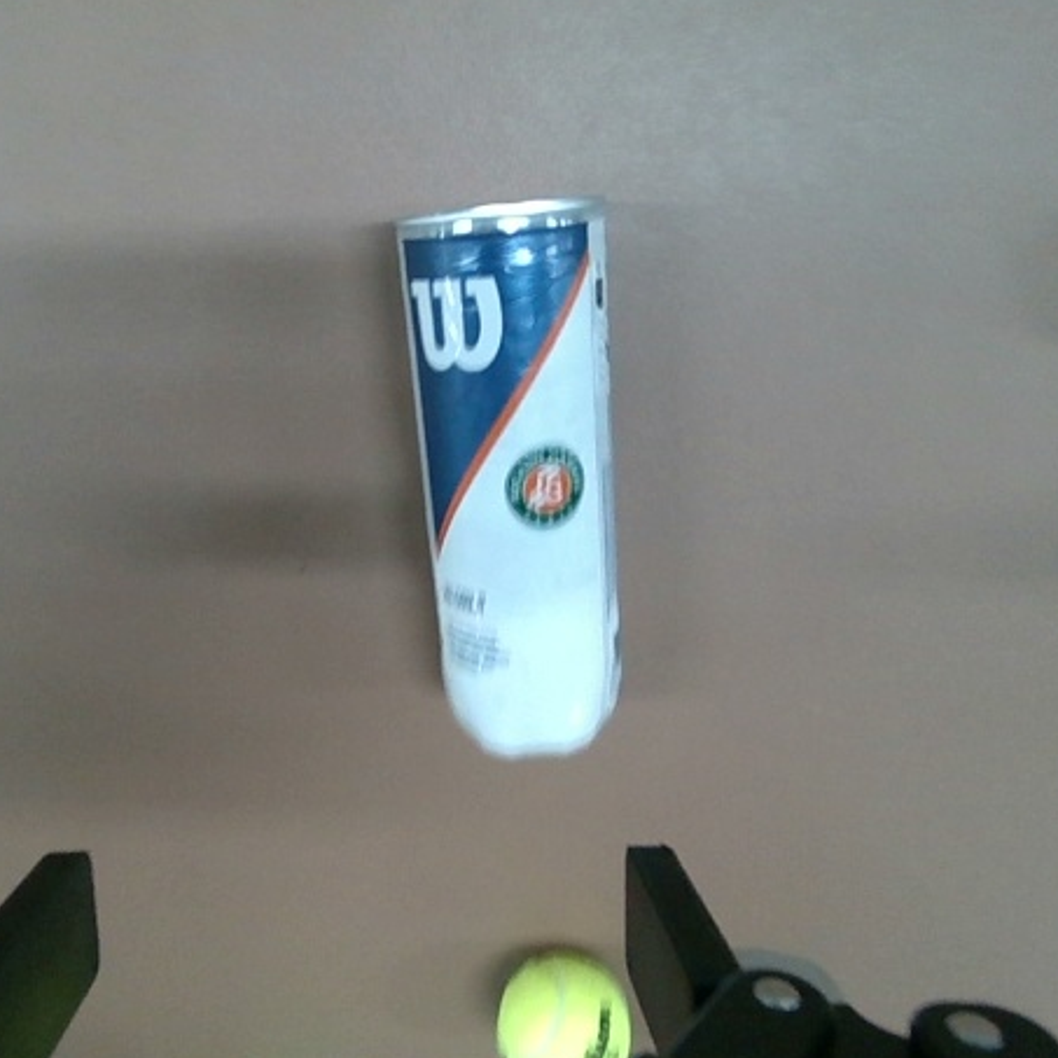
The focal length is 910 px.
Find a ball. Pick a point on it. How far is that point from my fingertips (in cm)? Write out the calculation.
Where the fingertips would meet: pixel (362, 862), depth ≈ 16.4 cm
Ball: pixel (564, 1010), depth ≈ 44.7 cm
Forward = object depth − fingertip depth = 44.7 − 16.4 = 28.3 cm
Right of the fingertips ≈ 8.2 cm
Down from the fingertips ≈ 17.7 cm
Straight-line distance = √(forward² + right² + down²) = √(28.3² + 8.2² + 17.7²) = 34.4 cm
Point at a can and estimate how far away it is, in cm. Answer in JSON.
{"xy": [500, 279], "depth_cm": 29.4}
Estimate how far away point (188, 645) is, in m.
0.427
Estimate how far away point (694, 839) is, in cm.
44.7
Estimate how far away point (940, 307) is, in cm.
34.9
